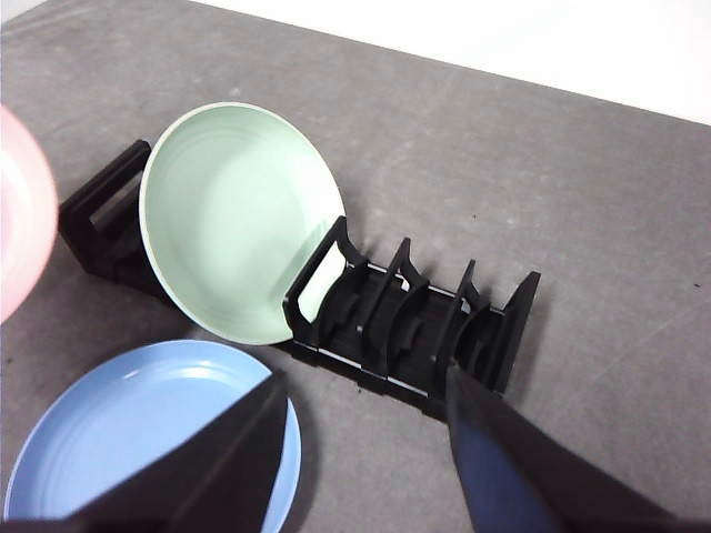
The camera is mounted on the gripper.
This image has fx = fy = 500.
Is the black rack located at column 389, row 330 sitting left or right of the pink plate located at column 28, row 211 in the photo?
=> Right
Straight-line distance from the fingertips of the gripper to the blue plate located at column 149, row 399: greater than 0.2 m?
=> Yep
Judging by the image, which way, down or up, should the pink plate located at column 28, row 211 go to reach the black rack located at column 389, row 330?
=> Down
Is my hand over to the right of the pale green plate located at column 240, row 199?
=> Yep
Quick one: in the image, is the pale green plate located at column 240, row 199 down or up from the blue plate located at column 149, row 399?
=> Up
